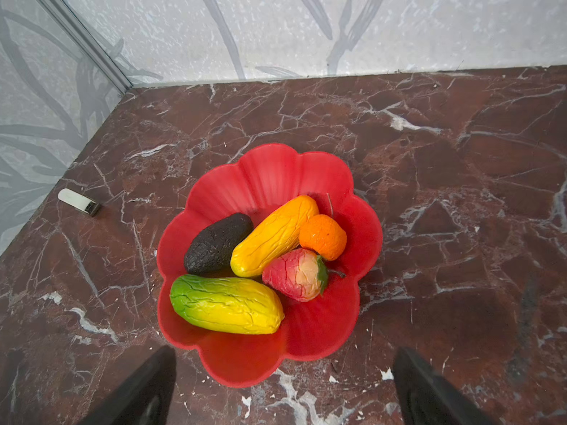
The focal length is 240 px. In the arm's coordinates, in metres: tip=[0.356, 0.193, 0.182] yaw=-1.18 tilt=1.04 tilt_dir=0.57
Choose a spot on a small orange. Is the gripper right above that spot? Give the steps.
Small orange: at (323, 236)
Going straight down, the gripper lands at: (334, 368)
Offset right in the image ≈ 0.009 m, ignoring height (the point only appears left of the landing spot because of the viewpoint)
Offset up in the image ≈ 0.106 m
Image right, in the arm's axes = (cos(yaw), sin(yaw)) = (cos(-1.18), sin(-1.18)) = (0.381, -0.925)
Image up, in the arm's axes = (-sin(yaw), cos(yaw)) = (0.925, 0.381)
Move = offset right × image right + offset up × image up = 0.009 × (0.381, -0.925) + 0.106 × (0.925, 0.381) = (0.101, 0.032) m
New position = tip + move = (0.356, 0.193) + (0.101, 0.032) = (0.457, 0.225) m
Distance to move = √(0.101² + 0.032²) = 0.106 m
Lined up (within 0.02 m)? 0.106 ≥ 0.02, so no
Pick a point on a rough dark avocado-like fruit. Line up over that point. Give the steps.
Rough dark avocado-like fruit: at (208, 256)
Going straight down, the gripper lands at: (334, 368)
Offset right in the image ≈ -0.123 m
Offset up in the image ≈ 0.105 m
Image right, in the arm's axes = (cos(yaw), sin(yaw)) = (cos(-1.18), sin(-1.18)) = (0.381, -0.925)
Image up, in the arm's axes = (-sin(yaw), cos(yaw)) = (0.925, 0.381)
Move = offset right × image right + offset up × image up = -0.123 × (0.381, -0.925) + 0.105 × (0.925, 0.381) = (0.050, 0.154) m
New position = tip + move = (0.356, 0.193) + (0.050, 0.154) = (0.406, 0.347) m
Distance to move = √(0.050² + 0.154²) = 0.162 m
Lined up before the move (within 0.02 m)? 0.162 ≥ 0.02, so no
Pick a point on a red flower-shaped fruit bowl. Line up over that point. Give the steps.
Red flower-shaped fruit bowl: at (249, 187)
Going straight down, the gripper lands at: (334, 368)
Offset right in the image ≈ -0.089 m
Offset up in the image ≈ 0.205 m
Image right, in the arm's axes = (cos(yaw), sin(yaw)) = (cos(-1.18), sin(-1.18)) = (0.381, -0.925)
Image up, in the arm's axes = (-sin(yaw), cos(yaw)) = (0.925, 0.381)
Move = offset right × image right + offset up × image up = -0.089 × (0.381, -0.925) + 0.205 × (0.925, 0.381) = (0.156, 0.160) m
New position = tip + move = (0.356, 0.193) + (0.156, 0.160) = (0.512, 0.353) m
Distance to move = √(0.156² + 0.160²) = 0.223 m
Lined up before the move (within 0.02 m)? 0.223 ≥ 0.02, so no
